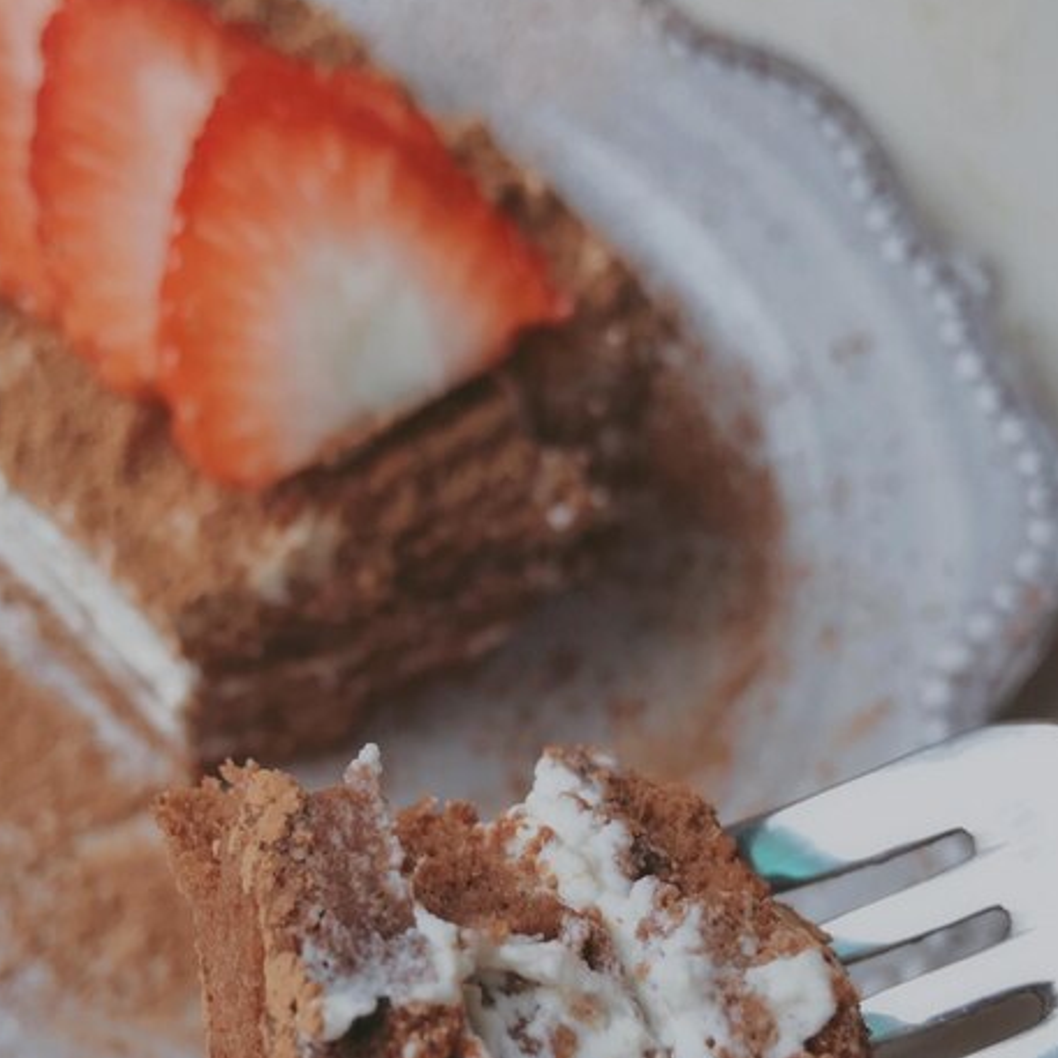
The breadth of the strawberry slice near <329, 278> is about twenty-nine millimetres.
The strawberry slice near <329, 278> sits one hundred ninety-eight millimetres from the camera.
